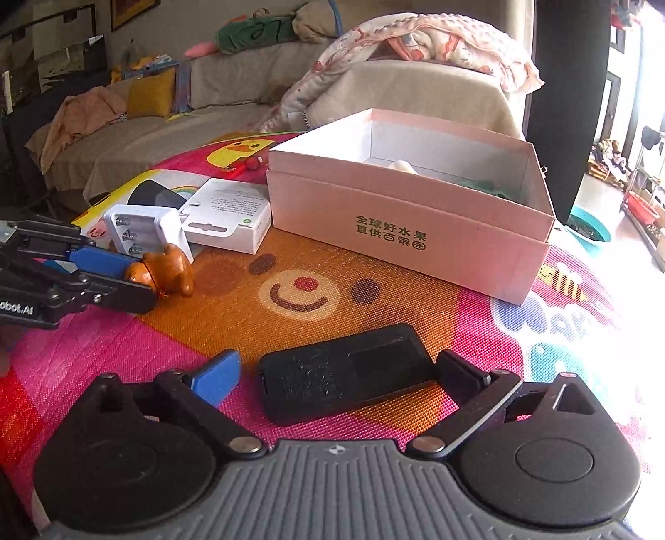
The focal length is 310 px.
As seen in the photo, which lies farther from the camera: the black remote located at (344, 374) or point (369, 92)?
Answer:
Point (369, 92)
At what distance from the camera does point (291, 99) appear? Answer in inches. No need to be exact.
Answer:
21 in
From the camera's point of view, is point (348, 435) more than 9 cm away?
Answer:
Yes
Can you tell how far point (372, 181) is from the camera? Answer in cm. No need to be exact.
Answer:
19 cm
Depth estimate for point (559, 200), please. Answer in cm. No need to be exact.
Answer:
86 cm
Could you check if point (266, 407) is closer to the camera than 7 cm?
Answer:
No
